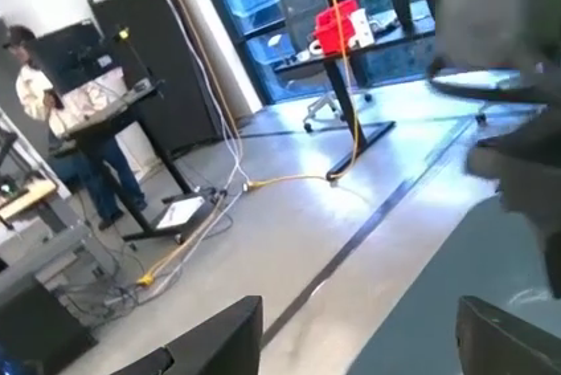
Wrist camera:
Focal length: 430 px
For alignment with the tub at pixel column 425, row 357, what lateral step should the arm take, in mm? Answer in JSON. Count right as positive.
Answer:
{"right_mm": 76}
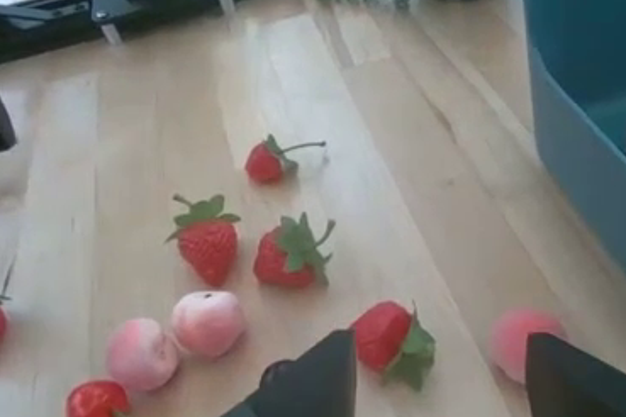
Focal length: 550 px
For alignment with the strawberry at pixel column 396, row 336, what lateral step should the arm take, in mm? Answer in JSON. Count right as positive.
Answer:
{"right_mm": -11}
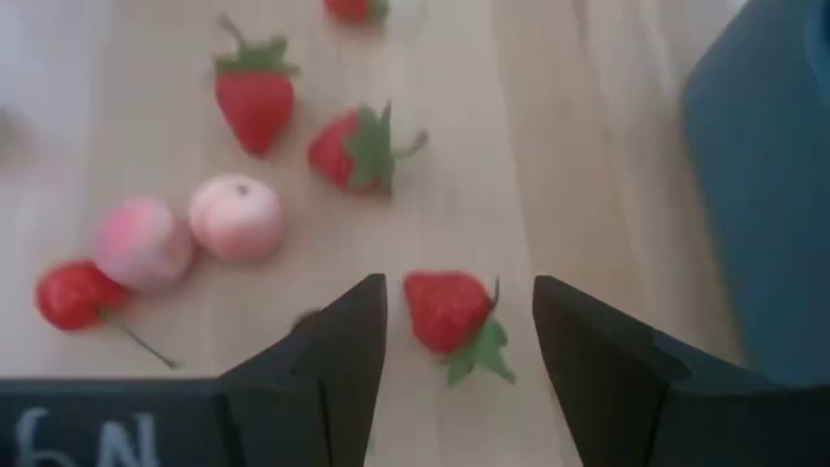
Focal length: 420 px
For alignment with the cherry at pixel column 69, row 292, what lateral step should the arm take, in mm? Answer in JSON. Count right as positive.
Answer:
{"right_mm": -131}
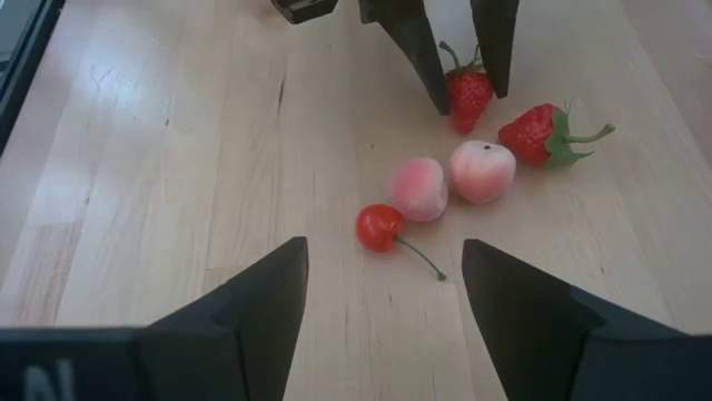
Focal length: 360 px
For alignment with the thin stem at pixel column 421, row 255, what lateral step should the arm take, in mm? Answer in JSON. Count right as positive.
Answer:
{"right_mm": 24}
